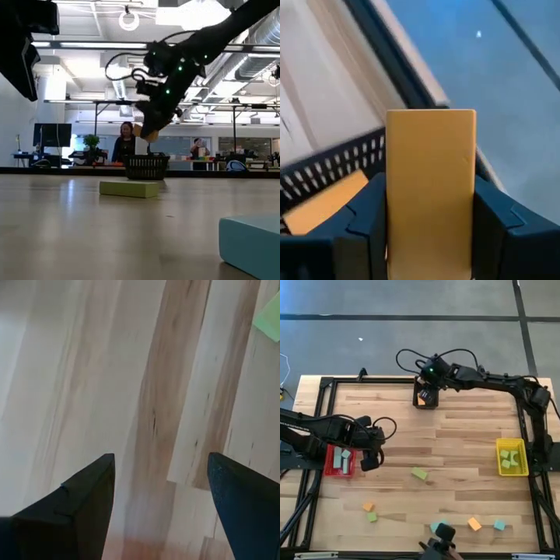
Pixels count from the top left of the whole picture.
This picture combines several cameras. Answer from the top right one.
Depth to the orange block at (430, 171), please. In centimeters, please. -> about 8 cm
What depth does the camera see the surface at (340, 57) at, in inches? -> about 10 in
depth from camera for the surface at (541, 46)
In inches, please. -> about 67 in
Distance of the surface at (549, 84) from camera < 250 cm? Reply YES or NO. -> YES
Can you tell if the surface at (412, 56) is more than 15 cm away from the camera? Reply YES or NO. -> YES
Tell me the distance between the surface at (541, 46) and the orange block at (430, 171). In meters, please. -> about 1.91 m
